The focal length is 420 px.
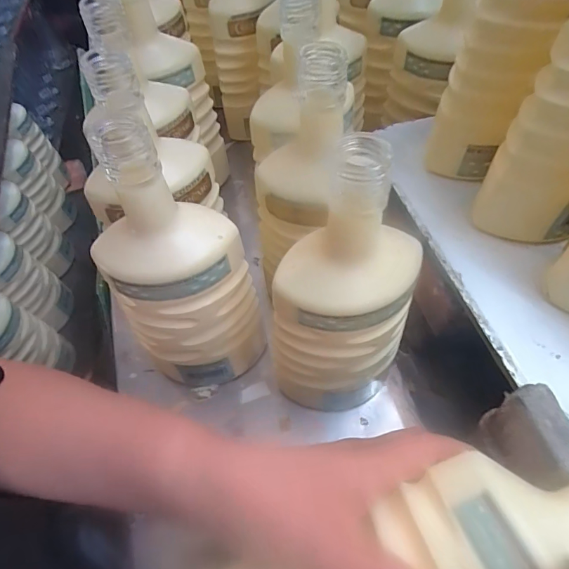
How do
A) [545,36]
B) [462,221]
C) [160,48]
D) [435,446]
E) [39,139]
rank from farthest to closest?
[39,139] → [160,48] → [462,221] → [545,36] → [435,446]

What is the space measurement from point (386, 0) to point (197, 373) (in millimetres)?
440

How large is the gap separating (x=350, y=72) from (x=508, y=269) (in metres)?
0.237

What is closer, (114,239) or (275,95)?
(114,239)

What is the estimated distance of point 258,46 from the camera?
47.7 centimetres

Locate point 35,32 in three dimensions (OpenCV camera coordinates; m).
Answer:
(-0.627, -0.634, 1.056)

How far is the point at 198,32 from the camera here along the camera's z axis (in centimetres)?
53.7

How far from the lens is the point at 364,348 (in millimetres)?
285

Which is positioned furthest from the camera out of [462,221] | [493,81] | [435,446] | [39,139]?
[39,139]

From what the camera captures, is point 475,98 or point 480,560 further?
point 475,98

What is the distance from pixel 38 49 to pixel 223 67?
86.1 centimetres

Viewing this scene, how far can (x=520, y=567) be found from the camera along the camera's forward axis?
17.4 cm

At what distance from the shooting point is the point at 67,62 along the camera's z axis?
111.3 centimetres

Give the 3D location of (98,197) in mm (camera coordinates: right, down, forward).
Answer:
(-138, -65, 311)

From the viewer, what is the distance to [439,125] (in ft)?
1.137

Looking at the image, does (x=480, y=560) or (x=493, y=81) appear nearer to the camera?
(x=480, y=560)

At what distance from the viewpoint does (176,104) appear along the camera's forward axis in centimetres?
36.8

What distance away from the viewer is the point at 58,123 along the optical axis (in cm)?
104.5

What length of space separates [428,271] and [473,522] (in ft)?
0.619

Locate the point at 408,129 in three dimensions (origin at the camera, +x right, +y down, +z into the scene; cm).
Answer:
(12.5, -15.6, 42.1)

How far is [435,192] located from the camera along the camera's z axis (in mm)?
363

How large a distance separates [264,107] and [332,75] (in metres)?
0.118

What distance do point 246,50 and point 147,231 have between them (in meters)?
0.337
